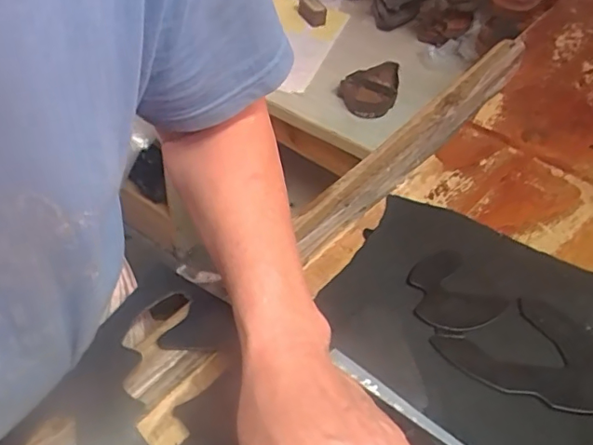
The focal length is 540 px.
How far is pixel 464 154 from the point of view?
0.608m

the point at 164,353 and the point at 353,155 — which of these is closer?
the point at 164,353

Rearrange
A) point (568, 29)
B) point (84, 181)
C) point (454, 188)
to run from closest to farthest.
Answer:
point (84, 181)
point (454, 188)
point (568, 29)

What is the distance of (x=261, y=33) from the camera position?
353mm

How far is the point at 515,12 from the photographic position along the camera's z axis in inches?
41.12

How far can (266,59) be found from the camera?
36.3 cm

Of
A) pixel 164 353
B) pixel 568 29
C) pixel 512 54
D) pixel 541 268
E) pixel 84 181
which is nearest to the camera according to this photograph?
pixel 84 181

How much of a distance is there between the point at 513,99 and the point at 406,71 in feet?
1.704

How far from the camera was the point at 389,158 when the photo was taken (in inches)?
21.52

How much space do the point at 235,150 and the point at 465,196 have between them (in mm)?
263

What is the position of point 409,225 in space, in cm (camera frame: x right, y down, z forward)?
(10.5, 0.3, 50.8)

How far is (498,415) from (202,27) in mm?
324

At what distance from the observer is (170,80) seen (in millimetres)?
336

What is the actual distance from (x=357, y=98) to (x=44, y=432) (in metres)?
0.798

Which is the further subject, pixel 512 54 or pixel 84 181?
pixel 512 54

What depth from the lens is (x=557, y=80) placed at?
2.385 ft

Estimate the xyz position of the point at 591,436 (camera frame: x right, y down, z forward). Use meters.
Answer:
(0.205, 0.149, 0.377)

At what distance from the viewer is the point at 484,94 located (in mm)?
686

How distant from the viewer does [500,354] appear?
0.410 metres

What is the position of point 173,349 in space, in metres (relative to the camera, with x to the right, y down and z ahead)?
(-0.086, 0.089, 0.381)

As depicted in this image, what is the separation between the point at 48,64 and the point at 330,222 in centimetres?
29.5

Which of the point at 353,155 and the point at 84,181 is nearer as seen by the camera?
the point at 84,181

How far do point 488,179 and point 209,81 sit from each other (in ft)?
1.108
